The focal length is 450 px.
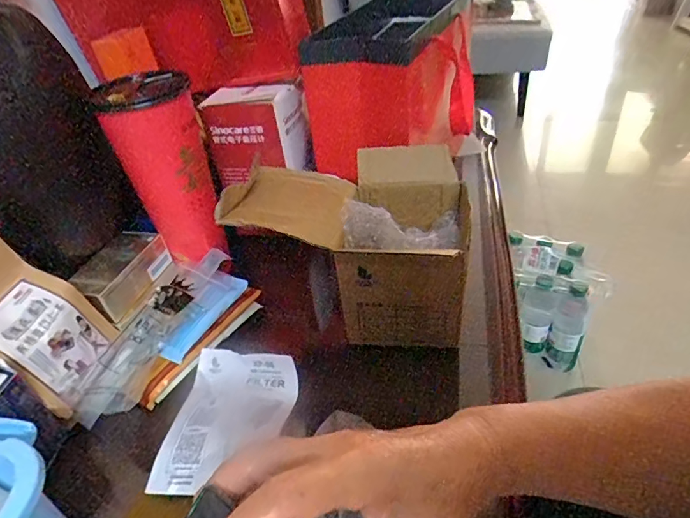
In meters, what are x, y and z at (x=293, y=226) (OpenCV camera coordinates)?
(-0.046, -0.029, 0.401)

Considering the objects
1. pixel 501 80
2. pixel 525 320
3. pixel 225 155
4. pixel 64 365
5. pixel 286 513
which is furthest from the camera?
pixel 501 80

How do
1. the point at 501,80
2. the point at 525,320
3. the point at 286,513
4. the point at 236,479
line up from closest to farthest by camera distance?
the point at 286,513 → the point at 236,479 → the point at 525,320 → the point at 501,80

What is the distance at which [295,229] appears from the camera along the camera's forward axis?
0.398 meters

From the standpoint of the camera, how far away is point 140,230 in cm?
51.8

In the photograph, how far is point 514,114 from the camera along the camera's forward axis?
2.163m

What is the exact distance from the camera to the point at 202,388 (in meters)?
0.436

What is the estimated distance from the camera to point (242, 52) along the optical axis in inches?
21.41

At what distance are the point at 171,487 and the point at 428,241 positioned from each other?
0.291m

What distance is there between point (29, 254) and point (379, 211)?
14.13 inches

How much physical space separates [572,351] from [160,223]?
0.849 meters

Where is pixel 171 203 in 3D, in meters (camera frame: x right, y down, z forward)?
(-0.189, -0.060, 0.494)

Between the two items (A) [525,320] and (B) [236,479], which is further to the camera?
(A) [525,320]

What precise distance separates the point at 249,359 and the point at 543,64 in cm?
200.8

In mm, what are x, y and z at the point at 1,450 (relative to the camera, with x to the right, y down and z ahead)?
(-220, 122, 290)

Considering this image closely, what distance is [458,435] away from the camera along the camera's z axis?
250 mm

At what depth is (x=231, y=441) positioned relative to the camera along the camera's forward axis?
1.247ft

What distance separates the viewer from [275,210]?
1.381ft

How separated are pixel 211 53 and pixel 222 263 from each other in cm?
26.9

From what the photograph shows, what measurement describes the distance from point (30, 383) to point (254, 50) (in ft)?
1.360

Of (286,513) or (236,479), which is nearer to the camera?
(286,513)

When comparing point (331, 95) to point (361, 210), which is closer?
point (361, 210)

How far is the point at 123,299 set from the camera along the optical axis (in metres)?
0.477
